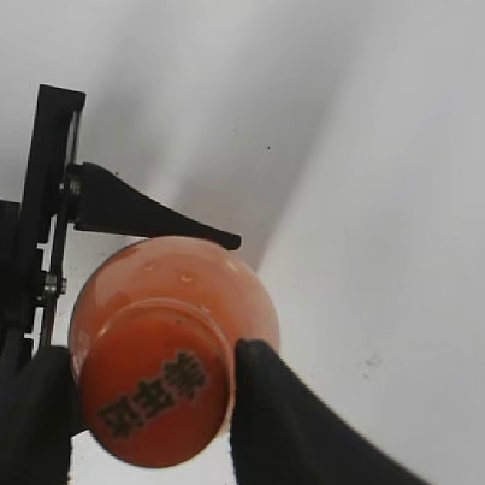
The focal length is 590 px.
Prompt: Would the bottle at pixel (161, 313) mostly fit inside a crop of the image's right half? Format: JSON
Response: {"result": "no"}

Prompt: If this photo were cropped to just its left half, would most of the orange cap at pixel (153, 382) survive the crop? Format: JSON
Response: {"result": "yes"}

